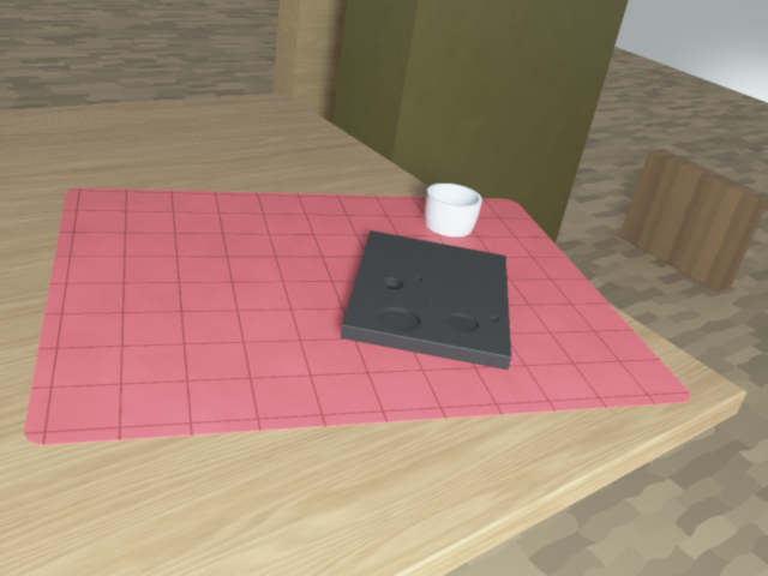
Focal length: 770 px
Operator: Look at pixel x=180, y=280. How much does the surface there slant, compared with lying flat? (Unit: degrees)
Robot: 0°
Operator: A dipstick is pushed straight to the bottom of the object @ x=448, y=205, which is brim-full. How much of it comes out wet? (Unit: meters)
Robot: 0.034 meters
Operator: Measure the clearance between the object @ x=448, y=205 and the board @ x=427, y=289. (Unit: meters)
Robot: 0.049 meters
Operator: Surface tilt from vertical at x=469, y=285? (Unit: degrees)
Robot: 90°
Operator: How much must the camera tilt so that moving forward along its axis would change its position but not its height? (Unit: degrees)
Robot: 31°
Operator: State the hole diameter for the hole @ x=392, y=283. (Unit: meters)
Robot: 0.024 meters
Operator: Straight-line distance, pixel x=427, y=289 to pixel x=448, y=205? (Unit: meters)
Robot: 0.160 meters
